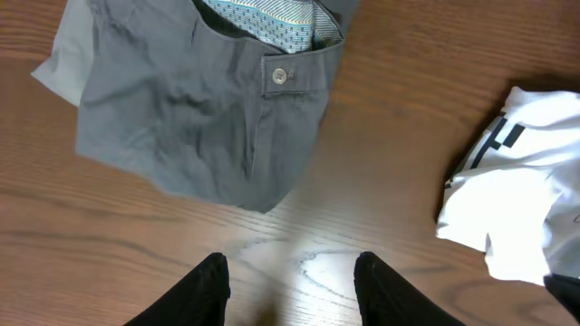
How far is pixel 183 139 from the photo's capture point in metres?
0.320

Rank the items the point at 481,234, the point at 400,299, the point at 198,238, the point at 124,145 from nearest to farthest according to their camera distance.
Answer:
the point at 400,299
the point at 124,145
the point at 481,234
the point at 198,238

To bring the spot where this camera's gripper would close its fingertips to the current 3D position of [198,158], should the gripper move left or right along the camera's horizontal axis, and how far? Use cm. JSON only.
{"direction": "left", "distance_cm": 10.1}

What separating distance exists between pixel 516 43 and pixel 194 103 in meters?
0.377

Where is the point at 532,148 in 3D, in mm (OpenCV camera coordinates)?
(277, -17, 335)

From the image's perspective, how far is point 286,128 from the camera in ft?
1.000

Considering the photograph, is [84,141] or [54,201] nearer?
[84,141]

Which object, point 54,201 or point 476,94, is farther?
point 54,201

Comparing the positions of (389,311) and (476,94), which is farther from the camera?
(476,94)

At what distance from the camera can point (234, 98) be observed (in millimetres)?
329

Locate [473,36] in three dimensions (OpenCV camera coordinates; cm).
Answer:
(21.2, -14.8, 34.0)

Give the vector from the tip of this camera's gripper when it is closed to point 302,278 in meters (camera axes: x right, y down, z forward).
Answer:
(0.015, 0.127, 0.313)

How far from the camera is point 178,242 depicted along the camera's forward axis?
414 mm

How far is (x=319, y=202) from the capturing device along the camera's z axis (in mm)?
388

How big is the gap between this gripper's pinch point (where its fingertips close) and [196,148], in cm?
25.2

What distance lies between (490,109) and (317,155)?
0.706 ft

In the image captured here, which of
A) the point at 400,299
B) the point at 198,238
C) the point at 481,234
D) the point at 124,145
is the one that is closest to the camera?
the point at 400,299

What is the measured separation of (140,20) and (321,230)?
324mm

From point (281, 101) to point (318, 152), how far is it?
0.334ft

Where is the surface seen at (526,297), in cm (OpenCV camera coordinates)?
(30.9, 17.8, 38.5)

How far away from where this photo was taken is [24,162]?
16.23 inches

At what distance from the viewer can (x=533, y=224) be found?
344mm

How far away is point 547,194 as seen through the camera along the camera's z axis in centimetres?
33.3

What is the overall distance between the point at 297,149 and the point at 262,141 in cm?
3.9

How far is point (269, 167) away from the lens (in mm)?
317

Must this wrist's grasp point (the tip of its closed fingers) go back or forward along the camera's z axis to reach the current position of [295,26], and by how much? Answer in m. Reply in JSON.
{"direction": "forward", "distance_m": 0.177}

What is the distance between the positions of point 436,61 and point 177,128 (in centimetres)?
31.0
